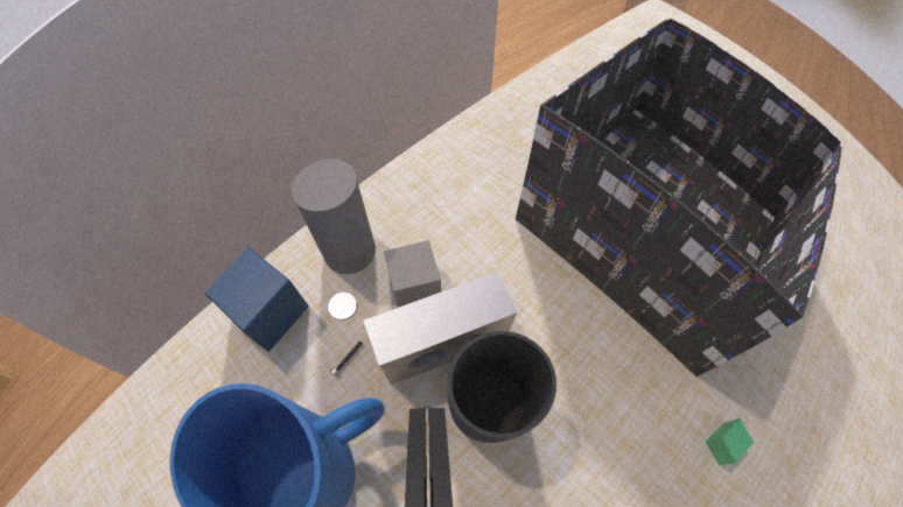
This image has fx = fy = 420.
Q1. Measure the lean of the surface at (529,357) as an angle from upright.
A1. 0°

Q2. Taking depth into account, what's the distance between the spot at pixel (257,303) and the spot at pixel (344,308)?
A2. 6.9 centimeters

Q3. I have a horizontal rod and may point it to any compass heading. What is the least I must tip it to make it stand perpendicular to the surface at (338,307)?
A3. 90°

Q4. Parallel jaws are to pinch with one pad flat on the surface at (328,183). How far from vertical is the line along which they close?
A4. 0°

